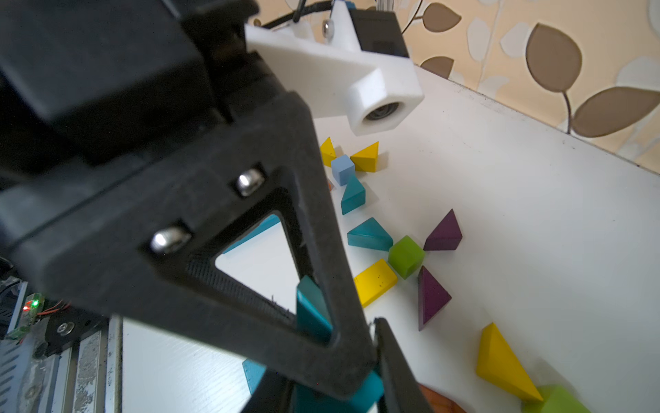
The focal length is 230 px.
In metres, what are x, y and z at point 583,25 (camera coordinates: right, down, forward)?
(0.369, -0.245, 0.343)

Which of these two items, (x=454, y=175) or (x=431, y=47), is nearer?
(x=454, y=175)

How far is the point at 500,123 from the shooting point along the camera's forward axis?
43.5cm

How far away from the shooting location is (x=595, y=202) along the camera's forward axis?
31.4 centimetres

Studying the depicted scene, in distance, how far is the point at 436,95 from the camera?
510 mm

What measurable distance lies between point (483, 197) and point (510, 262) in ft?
0.313

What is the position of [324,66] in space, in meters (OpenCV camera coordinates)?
(-0.005, -0.055, 0.100)

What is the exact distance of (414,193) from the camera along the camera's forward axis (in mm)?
355

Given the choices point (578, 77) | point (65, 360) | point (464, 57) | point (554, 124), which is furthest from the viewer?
point (464, 57)

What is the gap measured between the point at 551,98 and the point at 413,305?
16.89 inches

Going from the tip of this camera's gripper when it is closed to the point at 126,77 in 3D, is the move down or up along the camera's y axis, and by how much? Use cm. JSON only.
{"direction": "up", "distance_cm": 7.2}

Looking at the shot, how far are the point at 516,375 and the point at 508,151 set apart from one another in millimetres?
322

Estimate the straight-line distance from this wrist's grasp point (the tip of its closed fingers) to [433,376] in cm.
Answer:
18.9

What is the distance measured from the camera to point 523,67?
1.393 feet

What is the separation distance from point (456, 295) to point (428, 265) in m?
0.042

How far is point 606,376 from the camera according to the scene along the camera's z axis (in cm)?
20.8

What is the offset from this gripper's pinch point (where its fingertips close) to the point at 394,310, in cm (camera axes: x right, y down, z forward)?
(6.6, 6.3, 16.5)

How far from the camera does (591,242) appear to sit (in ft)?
0.926

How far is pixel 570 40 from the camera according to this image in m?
0.359

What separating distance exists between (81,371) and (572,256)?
1.880ft

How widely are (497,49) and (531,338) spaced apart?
18.73 inches

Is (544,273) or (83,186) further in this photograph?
(544,273)

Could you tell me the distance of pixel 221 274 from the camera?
0.215 ft

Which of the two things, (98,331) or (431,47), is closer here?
(98,331)

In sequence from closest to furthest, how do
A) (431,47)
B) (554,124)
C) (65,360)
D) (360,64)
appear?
(360,64)
(65,360)
(554,124)
(431,47)

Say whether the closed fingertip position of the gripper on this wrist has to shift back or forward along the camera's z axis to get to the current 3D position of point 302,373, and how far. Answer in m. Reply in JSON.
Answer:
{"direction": "back", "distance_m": 0.028}

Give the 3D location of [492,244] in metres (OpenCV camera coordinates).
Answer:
(0.199, 0.050, 0.294)
